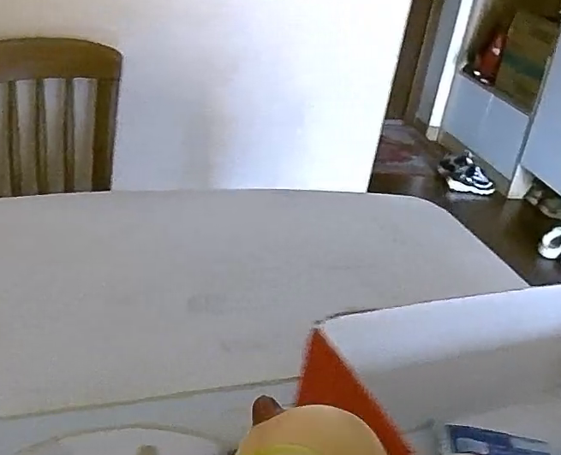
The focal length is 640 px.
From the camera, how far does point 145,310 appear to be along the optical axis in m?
0.486

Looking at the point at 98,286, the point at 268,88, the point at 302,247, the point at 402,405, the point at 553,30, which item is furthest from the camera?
the point at 553,30

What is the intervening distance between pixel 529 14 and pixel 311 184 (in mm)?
1704

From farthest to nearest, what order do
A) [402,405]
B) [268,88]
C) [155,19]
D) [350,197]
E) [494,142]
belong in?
[494,142]
[268,88]
[155,19]
[350,197]
[402,405]

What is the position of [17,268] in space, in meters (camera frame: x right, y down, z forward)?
(-0.221, 0.027, 0.511)

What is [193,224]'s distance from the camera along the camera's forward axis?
1.996 feet

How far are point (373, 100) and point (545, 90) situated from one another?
4.662 feet

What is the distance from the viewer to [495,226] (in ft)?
8.299

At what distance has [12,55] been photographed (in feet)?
3.432

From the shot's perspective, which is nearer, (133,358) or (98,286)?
(133,358)

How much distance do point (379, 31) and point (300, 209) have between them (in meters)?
0.806

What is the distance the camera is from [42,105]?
3.746 feet

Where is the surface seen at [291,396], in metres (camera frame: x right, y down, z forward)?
(0.007, 0.114, 0.426)

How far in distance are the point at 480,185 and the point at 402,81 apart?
824 mm

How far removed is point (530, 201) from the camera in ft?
8.977

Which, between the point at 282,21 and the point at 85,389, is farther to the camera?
the point at 282,21

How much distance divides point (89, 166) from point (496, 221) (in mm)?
1842

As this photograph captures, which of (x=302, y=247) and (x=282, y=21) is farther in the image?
(x=282, y=21)

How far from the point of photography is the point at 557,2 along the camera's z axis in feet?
8.425

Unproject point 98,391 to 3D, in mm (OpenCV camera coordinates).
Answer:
(-122, 105, 404)

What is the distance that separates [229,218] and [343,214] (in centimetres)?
12.4

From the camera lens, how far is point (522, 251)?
2374mm

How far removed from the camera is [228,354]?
457mm
